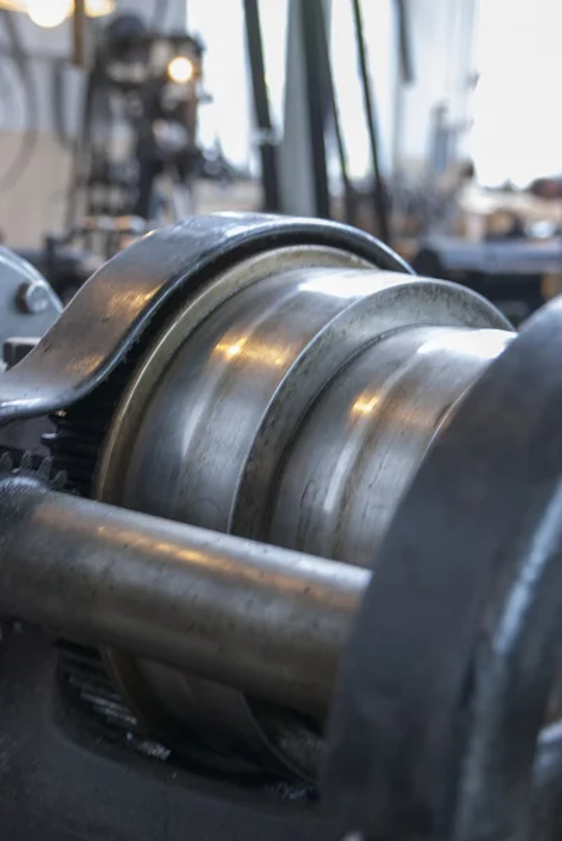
Prompt: What's the camera depth reading for the steel cylinder seen at <289, 424>? (in mm)
Response: Approx. 719 millimeters.

